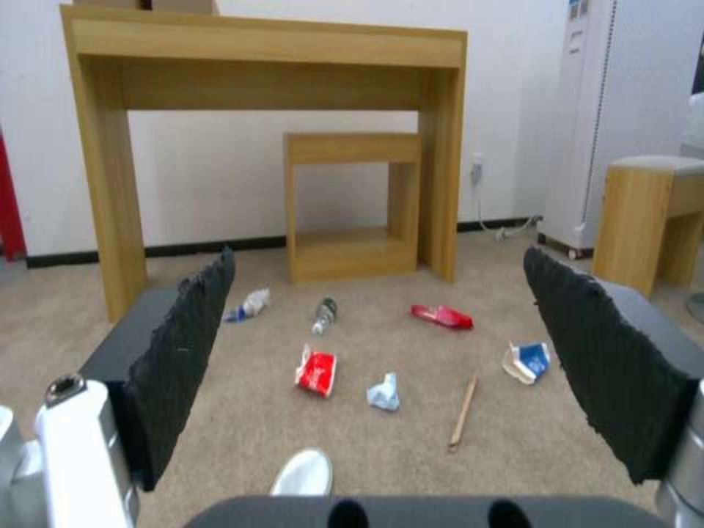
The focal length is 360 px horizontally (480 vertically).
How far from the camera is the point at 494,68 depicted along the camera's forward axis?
2.087 metres

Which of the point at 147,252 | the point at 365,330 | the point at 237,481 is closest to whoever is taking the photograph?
the point at 237,481

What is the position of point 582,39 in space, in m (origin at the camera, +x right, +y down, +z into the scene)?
(1.110, -0.821, 1.699)

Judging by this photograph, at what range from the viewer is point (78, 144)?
5.395 ft

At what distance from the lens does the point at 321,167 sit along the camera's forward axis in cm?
195.7

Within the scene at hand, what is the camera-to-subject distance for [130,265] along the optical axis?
1400 millimetres

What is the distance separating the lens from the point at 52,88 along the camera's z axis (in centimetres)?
158.1

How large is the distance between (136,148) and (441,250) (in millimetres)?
1530

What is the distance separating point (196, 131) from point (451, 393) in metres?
1.559

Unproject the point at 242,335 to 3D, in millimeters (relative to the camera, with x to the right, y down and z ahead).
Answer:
(-378, 180, 1184)

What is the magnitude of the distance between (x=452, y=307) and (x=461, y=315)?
0.151 m

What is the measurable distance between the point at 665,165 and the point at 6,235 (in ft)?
9.817

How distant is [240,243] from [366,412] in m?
1.278

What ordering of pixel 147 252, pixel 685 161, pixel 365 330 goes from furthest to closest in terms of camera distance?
pixel 147 252, pixel 685 161, pixel 365 330

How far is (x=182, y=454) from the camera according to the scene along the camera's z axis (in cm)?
76.8

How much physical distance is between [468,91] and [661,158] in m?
0.968

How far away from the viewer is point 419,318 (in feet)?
4.227

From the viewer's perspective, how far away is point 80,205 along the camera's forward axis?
1.690 metres

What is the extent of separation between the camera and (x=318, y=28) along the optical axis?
4.112 ft

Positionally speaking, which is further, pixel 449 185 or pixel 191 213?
pixel 191 213

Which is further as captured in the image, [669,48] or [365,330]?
[669,48]

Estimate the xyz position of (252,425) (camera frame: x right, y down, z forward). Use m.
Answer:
(-0.245, 0.291, 0.842)

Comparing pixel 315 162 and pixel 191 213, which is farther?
pixel 191 213
